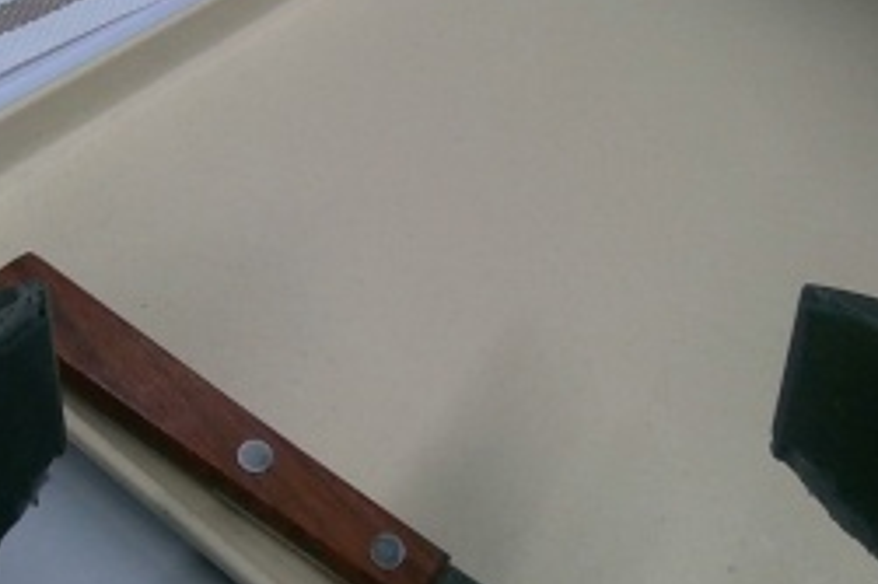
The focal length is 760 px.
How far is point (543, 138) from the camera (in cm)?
21.7
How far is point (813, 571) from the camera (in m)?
0.151
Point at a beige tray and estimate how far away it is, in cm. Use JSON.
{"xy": [466, 183], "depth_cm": 20.0}
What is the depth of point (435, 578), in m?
0.127
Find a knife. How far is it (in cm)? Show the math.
Location: (134, 382)
Endpoints: (268, 526), (313, 463)
Size in pixels = √((313 - 268)² + (526 - 463)²) = 77 px
Real size ≈ 1.3 cm
Distance from the camera = focal length · real size / size in pixels = 760 · 1.3 / 77 = 12.8 cm
